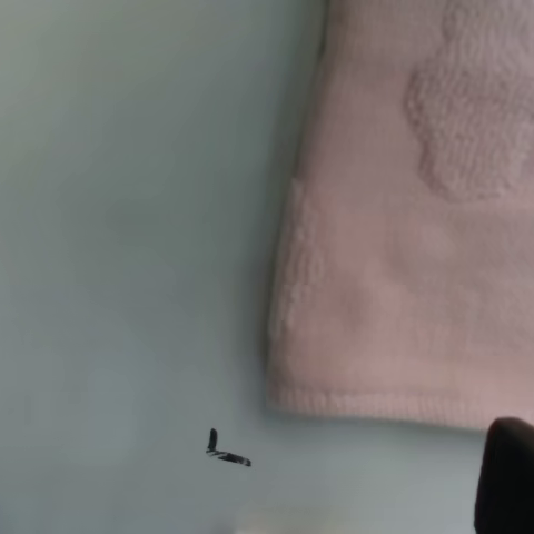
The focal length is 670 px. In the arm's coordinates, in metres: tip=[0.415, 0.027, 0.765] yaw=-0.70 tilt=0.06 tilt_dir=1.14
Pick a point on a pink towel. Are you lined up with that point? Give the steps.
Pink towel: at (411, 314)
Spot straight below the gripper: (213, 330)
Error right in the image ≈ 0.047 m
Error up in the image ≈ 0.007 m
Image right, in the arm's axes = (cos(yaw), sin(yaw)) = (cos(-0.70), sin(-0.70)) = (0.765, -0.644)
Image up, in the arm's axes = (-sin(yaw), cos(yaw)) = (0.644, 0.765)
Move = error right × image right + error up × image up = 0.047 × (0.765, -0.644) + 0.007 × (0.644, 0.765) = (0.040, -0.025) m
New position = tip + move = (0.415, 0.027) + (0.040, -0.025) = (0.455, 0.002) m
Distance to move = √(0.040² + (-0.025)²) = 0.047 m
Lined up (within 0.02 m)? 0.047 ≥ 0.02, so no
